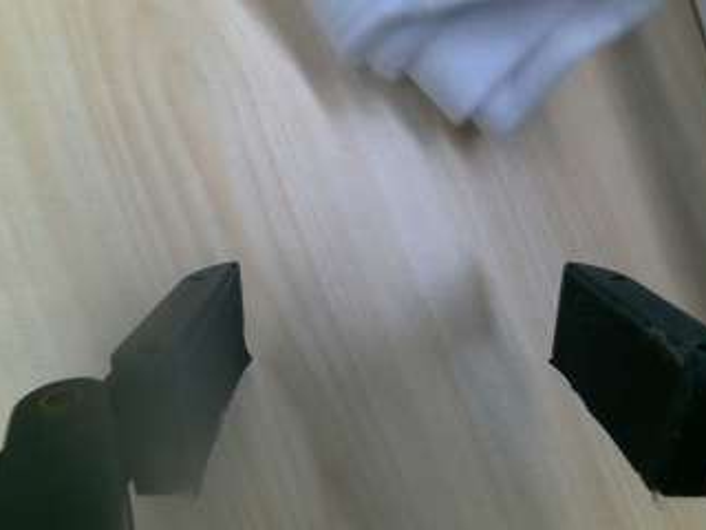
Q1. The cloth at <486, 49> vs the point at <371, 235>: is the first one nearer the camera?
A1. Yes

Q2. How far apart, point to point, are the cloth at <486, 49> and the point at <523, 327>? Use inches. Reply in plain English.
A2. The cloth at <486, 49> and the point at <523, 327> are 2.7 in apart.

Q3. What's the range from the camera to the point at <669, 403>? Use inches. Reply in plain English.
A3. Along the camera's viewing axis, the point at <669, 403> is 2.6 in out.

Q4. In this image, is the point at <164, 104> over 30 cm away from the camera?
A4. No

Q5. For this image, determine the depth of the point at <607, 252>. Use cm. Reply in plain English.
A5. The point at <607, 252> sits 12.9 cm from the camera.

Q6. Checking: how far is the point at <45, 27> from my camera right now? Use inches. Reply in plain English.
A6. The distance between the lens and the point at <45, 27> is 4.4 in.

